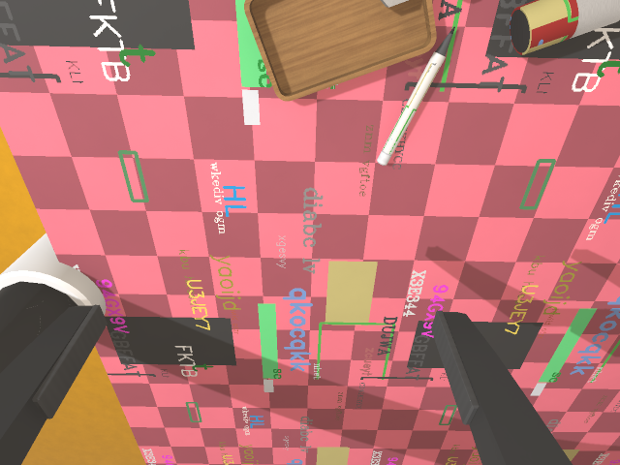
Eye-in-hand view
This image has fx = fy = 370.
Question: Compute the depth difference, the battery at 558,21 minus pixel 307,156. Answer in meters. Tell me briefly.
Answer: Just about -0.069 meters.

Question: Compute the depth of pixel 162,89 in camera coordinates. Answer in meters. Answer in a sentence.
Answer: I'd say 0.244 meters.

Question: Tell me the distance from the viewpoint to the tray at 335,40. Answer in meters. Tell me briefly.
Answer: Roughly 0.226 meters.

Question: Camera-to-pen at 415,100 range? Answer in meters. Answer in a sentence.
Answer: It's about 0.241 meters away.

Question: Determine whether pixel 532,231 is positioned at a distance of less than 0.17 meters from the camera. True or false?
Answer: false

